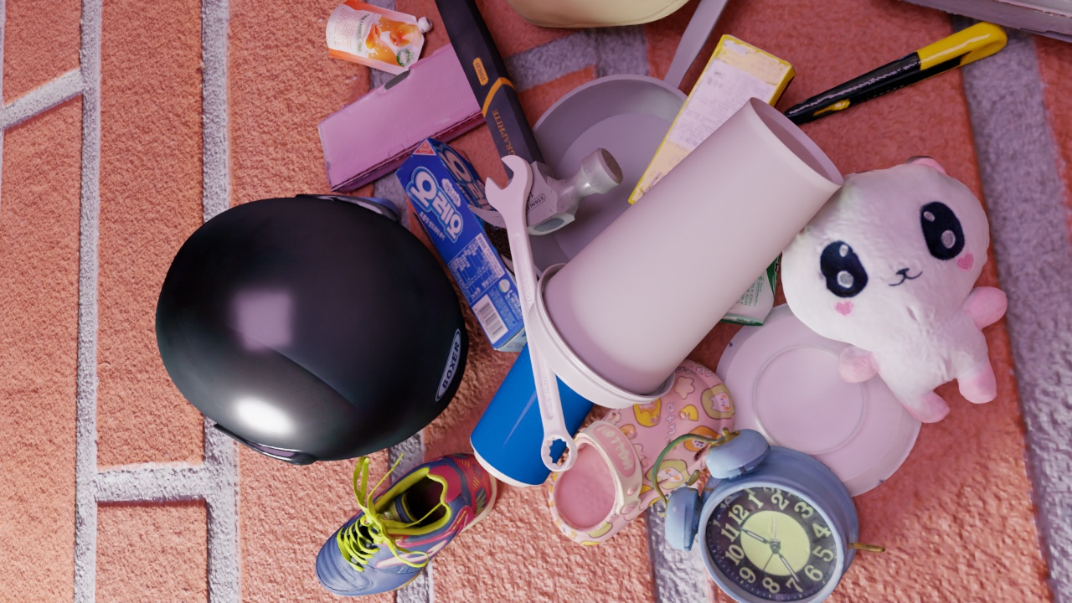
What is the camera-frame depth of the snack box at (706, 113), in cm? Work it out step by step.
Opposite edges: (730, 35), (634, 203)
Physical size across the line of sight ≈ 15.3 cm
Size in the image = √((730 - 634)² + (203 - 35)²) = 193 px
Focal length ≈ 770 px
Distance from the camera = focal length · physical size / size in the image = 770 · 15.3 / 193 = 61.0 cm
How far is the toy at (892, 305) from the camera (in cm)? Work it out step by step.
Opposite edges: (923, 156), (924, 423)
Physical size across the line of sight ≈ 18.6 cm
Size in the image = √((924 - 923)² + (423 - 156)²) = 267 px
Distance from the camera = focal length · physical size / size in the image = 770 · 18.6 / 267 = 53.6 cm
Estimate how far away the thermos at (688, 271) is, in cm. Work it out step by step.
Opposite edges: (791, 122), (559, 374)
Physical size across the line of sight ≈ 24.5 cm
Size in the image = √((791 - 559)² + (374 - 122)²) = 343 px
Distance from the camera = focal length · physical size / size in the image = 770 · 24.5 / 343 = 55.0 cm
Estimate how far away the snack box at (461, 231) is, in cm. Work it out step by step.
Opposite edges: (421, 143), (524, 345)
Physical size across the line of sight ≈ 22.0 cm
Size in the image = √((524 - 421)² + (345 - 143)²) = 227 px
Distance from the camera = focal length · physical size / size in the image = 770 · 22.0 / 227 = 74.6 cm
